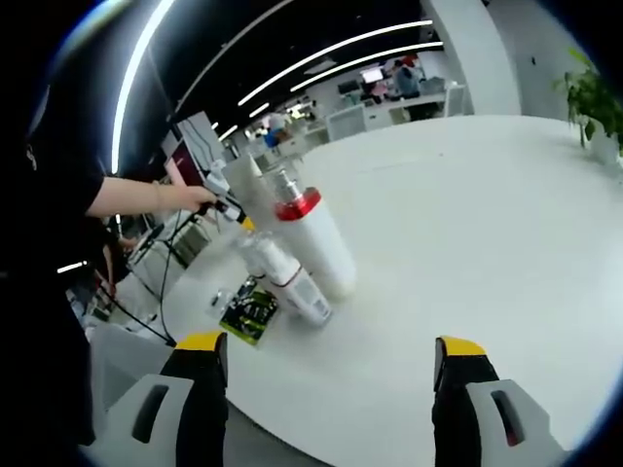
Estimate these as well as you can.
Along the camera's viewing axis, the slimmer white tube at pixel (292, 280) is 174 mm out.
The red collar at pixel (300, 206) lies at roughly 169 mm from the camera.
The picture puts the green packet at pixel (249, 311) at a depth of 280 mm.
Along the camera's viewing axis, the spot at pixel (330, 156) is 819 mm out.
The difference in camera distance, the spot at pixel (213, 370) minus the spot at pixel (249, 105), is -4037 mm.
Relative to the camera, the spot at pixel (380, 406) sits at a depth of 126 mm.
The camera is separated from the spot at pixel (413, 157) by 475 mm.
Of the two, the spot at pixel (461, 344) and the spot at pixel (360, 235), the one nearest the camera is the spot at pixel (461, 344).
